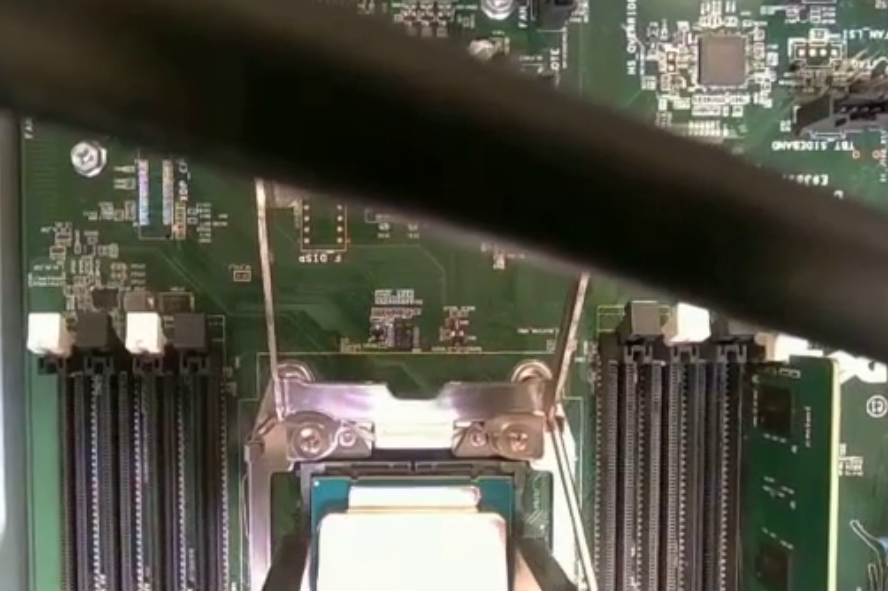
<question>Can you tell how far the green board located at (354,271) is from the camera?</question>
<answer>About 16.1 cm from the camera.</answer>
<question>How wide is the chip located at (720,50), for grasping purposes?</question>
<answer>Just about 1.1 cm.</answer>
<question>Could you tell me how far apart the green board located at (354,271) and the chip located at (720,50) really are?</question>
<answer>My estimate is 9.8 cm.</answer>
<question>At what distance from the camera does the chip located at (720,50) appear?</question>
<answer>Its depth is about 15.9 cm.</answer>
